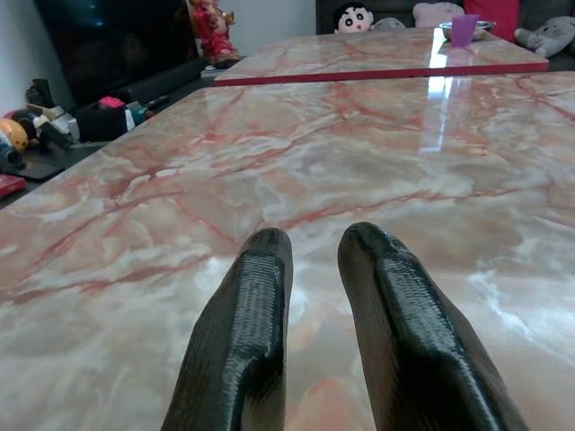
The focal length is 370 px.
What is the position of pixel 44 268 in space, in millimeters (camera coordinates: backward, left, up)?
(-324, 220, -47)

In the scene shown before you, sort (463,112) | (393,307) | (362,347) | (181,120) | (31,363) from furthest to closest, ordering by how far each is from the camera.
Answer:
(181,120) → (463,112) → (31,363) → (362,347) → (393,307)

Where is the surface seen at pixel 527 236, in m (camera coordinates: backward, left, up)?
(-0.300, -0.195, -0.017)

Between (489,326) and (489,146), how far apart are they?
308 mm

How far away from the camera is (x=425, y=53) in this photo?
1.03m

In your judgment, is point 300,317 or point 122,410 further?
point 300,317

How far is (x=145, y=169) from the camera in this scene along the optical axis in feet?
1.63

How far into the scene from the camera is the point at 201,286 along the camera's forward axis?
0.28 metres

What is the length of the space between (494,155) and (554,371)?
301 millimetres

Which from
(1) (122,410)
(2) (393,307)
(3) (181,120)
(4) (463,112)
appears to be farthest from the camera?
(3) (181,120)

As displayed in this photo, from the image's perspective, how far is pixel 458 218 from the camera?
331 millimetres

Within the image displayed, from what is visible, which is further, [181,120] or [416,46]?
[416,46]

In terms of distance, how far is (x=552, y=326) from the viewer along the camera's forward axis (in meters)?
0.22

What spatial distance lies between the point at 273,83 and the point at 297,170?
0.60m

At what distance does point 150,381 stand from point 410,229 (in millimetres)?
233

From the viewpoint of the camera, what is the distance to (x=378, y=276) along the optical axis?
71mm

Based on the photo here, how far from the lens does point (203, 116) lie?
69.9 centimetres

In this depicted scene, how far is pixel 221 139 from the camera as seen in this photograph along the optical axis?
574 millimetres

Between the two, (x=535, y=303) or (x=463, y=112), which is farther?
(x=463, y=112)

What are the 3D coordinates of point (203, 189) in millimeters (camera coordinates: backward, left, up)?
(-429, 103, 31)

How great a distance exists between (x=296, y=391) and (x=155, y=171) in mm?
374

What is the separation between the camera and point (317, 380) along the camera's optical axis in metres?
0.21

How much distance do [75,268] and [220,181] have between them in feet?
0.60
